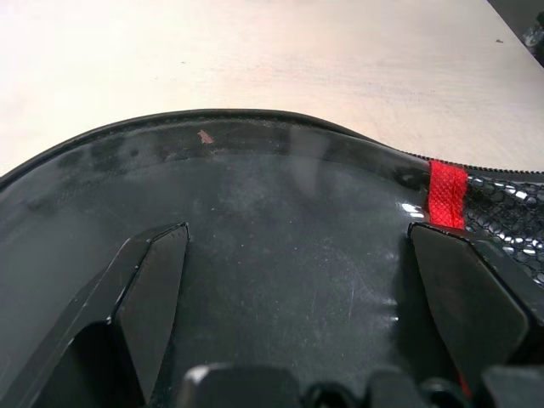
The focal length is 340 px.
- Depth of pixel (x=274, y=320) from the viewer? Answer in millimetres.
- 93 millimetres
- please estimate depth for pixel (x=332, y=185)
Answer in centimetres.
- 11.8 centimetres
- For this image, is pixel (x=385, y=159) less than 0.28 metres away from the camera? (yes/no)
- Yes
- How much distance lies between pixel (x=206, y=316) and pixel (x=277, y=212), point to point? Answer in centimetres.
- 4.1 centimetres
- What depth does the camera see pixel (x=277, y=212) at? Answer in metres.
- 0.113 metres
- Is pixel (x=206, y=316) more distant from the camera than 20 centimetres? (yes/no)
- No
